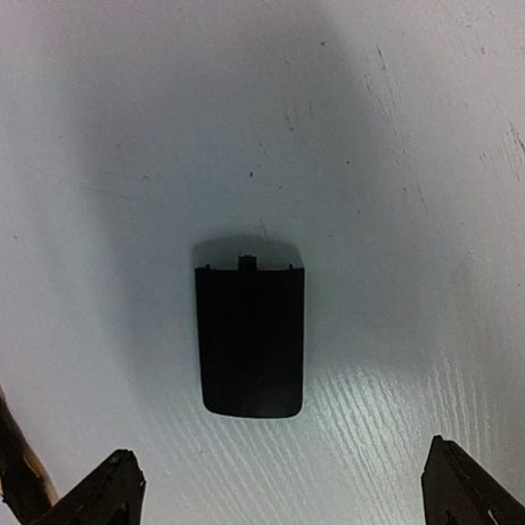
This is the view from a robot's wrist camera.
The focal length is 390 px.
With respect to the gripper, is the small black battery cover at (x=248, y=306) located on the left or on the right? That's left.
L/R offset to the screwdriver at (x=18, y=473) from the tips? Estimate: 13.3 centimetres left.
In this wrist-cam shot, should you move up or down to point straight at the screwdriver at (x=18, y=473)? Nudge it down.
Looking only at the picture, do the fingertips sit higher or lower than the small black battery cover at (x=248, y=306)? The fingertips are lower in the picture.
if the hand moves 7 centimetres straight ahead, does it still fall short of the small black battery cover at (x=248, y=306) no
